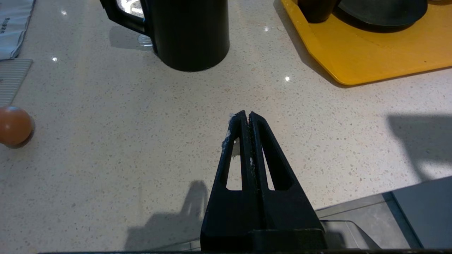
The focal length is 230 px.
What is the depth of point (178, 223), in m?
0.279
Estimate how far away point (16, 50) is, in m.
0.402
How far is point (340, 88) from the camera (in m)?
0.380
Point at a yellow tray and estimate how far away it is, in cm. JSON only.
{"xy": [363, 56], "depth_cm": 41.0}
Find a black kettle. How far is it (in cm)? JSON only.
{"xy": [184, 25], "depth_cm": 31.7}
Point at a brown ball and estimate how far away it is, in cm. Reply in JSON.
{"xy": [16, 127], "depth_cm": 30.6}
